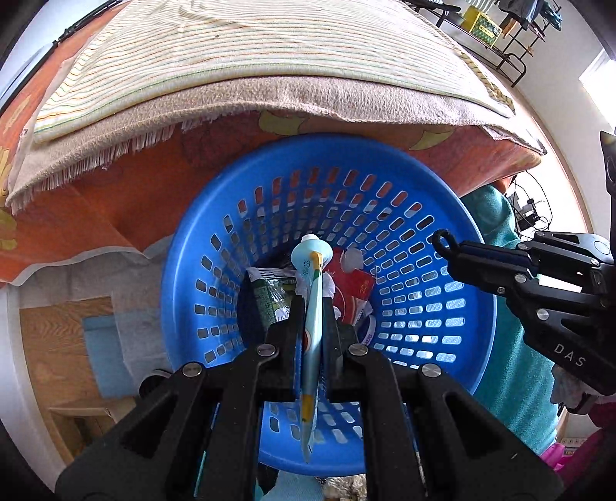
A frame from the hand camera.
- How far is the spot at pixel column 297, row 117 from me, looking through this camera? Roughly is fine. Tell me briefly.
- Its depth is about 14 cm.
- Does the perforated blue plastic basket seen at column 454, row 347 sit beyond the 8 cm mark from the camera? True or false?
- True
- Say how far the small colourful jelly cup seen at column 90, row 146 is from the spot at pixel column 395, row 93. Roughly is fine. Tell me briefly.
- I can't see the small colourful jelly cup here.
- Which one's nearer, the spot at pixel column 429, row 229 or the flattened pale-blue plastic tube seen at column 311, row 328? Reply in plain English.
- Going with the flattened pale-blue plastic tube seen at column 311, row 328.
- Depth of the spot at pixel column 272, row 184 from the viewer? Roughly is fine. Tell me briefly.
- Estimated at 19 cm.
